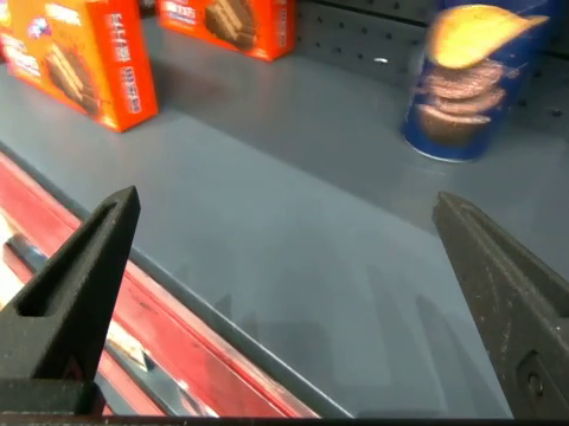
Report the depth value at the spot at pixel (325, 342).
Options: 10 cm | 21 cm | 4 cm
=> 21 cm
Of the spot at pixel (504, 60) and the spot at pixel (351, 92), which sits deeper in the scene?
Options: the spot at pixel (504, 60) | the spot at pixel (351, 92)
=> the spot at pixel (351, 92)
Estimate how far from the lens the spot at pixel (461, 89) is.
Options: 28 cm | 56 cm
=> 28 cm
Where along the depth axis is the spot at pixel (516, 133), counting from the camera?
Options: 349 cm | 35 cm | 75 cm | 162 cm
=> 35 cm
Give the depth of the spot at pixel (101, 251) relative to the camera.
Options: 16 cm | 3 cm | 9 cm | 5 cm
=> 9 cm
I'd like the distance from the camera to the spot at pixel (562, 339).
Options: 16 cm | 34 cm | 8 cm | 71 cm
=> 8 cm
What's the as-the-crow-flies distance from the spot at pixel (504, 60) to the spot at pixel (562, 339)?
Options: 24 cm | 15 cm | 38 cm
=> 24 cm
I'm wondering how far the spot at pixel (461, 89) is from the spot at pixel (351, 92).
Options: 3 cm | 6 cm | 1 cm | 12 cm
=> 12 cm
